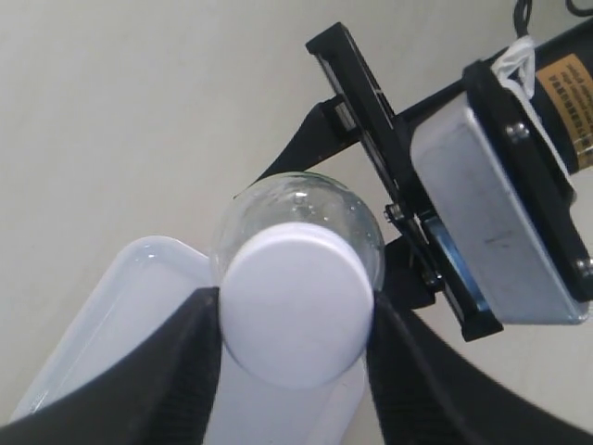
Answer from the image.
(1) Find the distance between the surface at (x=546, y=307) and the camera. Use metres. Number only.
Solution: 0.132
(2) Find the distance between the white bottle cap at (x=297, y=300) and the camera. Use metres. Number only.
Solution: 0.106
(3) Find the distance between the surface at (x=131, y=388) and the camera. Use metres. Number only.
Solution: 0.071
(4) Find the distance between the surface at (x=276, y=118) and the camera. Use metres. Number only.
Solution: 0.351
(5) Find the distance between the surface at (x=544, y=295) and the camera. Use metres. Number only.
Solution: 0.131
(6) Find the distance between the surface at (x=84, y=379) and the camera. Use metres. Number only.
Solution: 0.305
